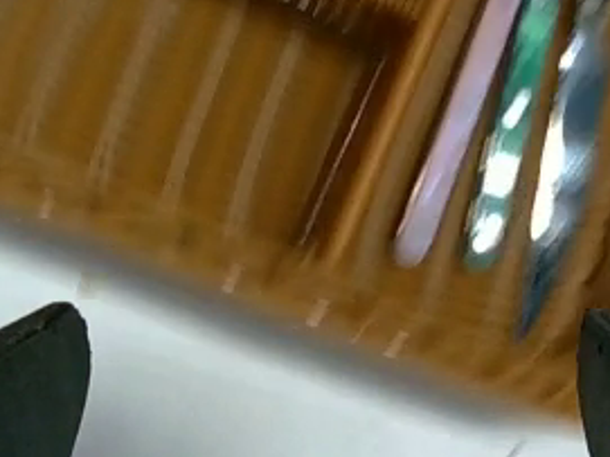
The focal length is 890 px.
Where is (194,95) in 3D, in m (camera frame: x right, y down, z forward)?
(-0.038, -0.046, 0.307)

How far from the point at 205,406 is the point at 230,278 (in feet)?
0.253

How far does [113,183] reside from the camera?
30.1 centimetres

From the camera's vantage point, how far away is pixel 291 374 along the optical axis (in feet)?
1.049

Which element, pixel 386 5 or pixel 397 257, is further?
pixel 397 257

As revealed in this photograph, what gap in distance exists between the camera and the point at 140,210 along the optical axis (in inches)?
9.94

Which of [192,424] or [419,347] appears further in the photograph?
[192,424]

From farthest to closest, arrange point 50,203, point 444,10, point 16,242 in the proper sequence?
point 16,242 → point 444,10 → point 50,203

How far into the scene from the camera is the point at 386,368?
0.326 metres

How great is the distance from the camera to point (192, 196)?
0.306 metres

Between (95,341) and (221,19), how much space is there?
119mm

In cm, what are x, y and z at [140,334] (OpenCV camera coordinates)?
(-5.6, 3.7, 31.0)

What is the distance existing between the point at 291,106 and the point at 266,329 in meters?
0.080

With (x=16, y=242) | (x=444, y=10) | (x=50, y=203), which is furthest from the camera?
(x=16, y=242)

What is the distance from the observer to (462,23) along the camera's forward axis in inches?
12.58

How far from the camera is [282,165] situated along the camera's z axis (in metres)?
0.313

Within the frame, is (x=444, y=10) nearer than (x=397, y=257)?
Yes

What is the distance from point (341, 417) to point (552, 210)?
0.358 feet

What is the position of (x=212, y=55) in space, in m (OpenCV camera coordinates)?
(-0.032, -0.060, 0.309)

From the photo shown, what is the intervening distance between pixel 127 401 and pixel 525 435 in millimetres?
150

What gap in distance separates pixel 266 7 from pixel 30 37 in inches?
3.13

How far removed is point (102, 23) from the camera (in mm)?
301

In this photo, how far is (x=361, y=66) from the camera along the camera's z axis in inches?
12.45
